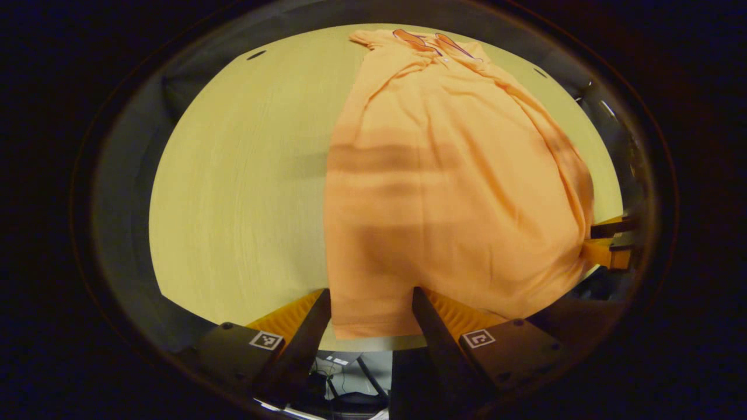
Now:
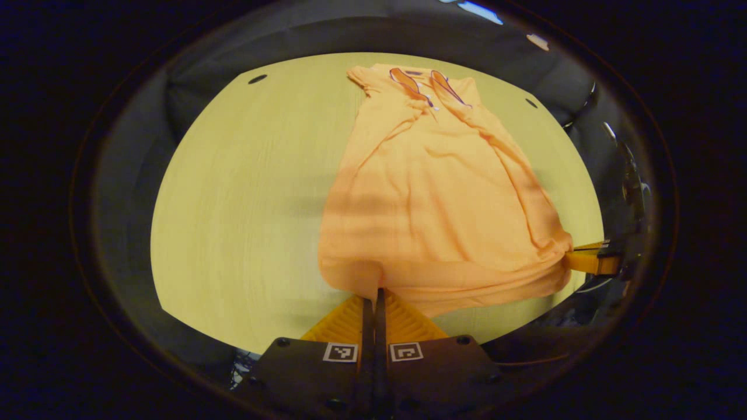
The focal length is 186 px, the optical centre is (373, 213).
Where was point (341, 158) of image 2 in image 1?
[347, 97]
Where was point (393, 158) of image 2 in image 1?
[407, 93]
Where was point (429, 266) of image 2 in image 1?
[466, 209]
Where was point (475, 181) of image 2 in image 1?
[501, 120]
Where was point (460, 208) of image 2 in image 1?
[491, 144]
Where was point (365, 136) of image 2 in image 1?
[372, 76]
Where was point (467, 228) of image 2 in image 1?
[503, 166]
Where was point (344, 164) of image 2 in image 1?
[350, 100]
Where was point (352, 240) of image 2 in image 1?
[362, 176]
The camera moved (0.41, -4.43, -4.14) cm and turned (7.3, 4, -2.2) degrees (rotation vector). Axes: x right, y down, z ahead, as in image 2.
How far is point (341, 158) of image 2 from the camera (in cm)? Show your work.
Same point in image 1: (347, 97)
Lens distortion: too large to triangulate
Depth by eye ≈ 22.1 cm
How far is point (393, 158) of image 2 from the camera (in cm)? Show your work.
Same point in image 1: (407, 93)
Lens distortion: too large to triangulate
Depth by eye ≈ 21.4 cm
